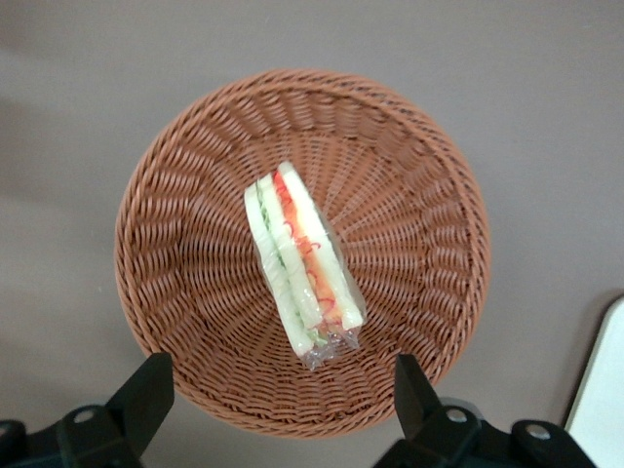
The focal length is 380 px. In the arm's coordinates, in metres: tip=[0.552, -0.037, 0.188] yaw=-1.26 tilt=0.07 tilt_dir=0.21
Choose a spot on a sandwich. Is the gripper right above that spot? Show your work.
Sandwich: at (303, 259)
Where the gripper would land: (293, 314)
Error right in the image ≈ 0.007 m
Error up in the image ≈ 0.030 m
Image right, in the arm's axes = (cos(yaw), sin(yaw)) = (cos(-1.26), sin(-1.26)) = (0.306, -0.952)
Image up, in the arm's axes = (-sin(yaw), cos(yaw)) = (0.952, 0.306)
Move = error right · image right + error up · image up = 0.007 · (0.306, -0.952) + 0.030 · (0.952, 0.306) = (0.031, 0.003) m
Goal = tip + move = (0.552, -0.037) + (0.031, 0.003) = (0.583, -0.034) m
Length of the move = √(0.031² + 0.003²) = 0.031 m
Lined up (within 0.02 m)? 0.031 ≥ 0.02, so no
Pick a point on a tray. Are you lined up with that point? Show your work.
Tray: at (604, 391)
Where the gripper would land: (293, 314)
Error right in the image ≈ 0.294 m
Error up in the image ≈ -0.120 m
Image right, in the arm's axes = (cos(yaw), sin(yaw)) = (cos(-1.26), sin(-1.26)) = (0.306, -0.952)
Image up, in the arm's axes = (-sin(yaw), cos(yaw)) = (0.952, 0.306)
Move = error right · image right + error up · image up = 0.294 · (0.306, -0.952) + (-0.120) · (0.952, 0.306) = (-0.024, -0.317) m
Goal = tip + move = (0.552, -0.037) + (-0.024, -0.317) = (0.528, -0.354) m
Length of the move = √((-0.024)² + (-0.317)²) = 0.318 m
Lined up (within 0.02 m)? 0.318 ≥ 0.02, so no
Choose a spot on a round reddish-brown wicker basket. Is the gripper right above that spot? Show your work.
Round reddish-brown wicker basket: at (166, 195)
Where the gripper would land: (293, 314)
Error right in the image ≈ -0.105 m
Error up in the image ≈ 0.075 m
Image right, in the arm's axes = (cos(yaw), sin(yaw)) = (cos(-1.26), sin(-1.26)) = (0.306, -0.952)
Image up, in the arm's axes = (-sin(yaw), cos(yaw)) = (0.952, 0.306)
Move = error right · image right + error up · image up = -0.105 · (0.306, -0.952) + 0.075 · (0.952, 0.306) = (0.039, 0.123) m
Goal = tip + move = (0.552, -0.037) + (0.039, 0.123) = (0.591, 0.086) m
Length of the move = √(0.039² + 0.123²) = 0.129 m
Lined up (within 0.02 m)? 0.129 ≥ 0.02, so no
